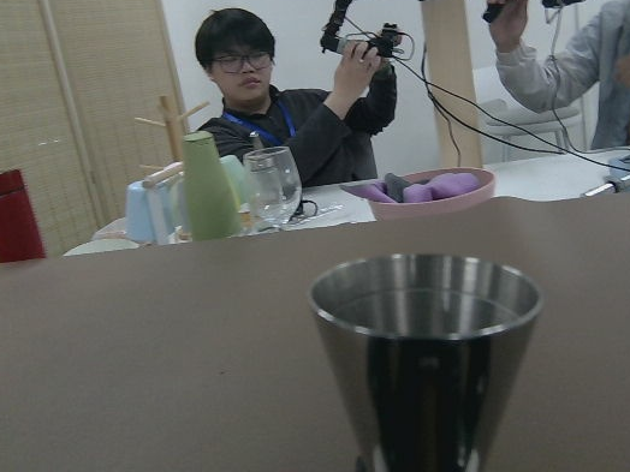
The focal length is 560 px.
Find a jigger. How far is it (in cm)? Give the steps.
Pixel: (432, 376)
Endpoints: (331, 363), (519, 363)
Size in pixels = 519 - 331 = 188 px
Physical size ≈ 5.3 cm
Distance = focal length × physical size / size in pixels = 560 × 5.3 / 188 = 15.8 cm
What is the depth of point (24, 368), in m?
0.557
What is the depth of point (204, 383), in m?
0.443
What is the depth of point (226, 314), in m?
0.530
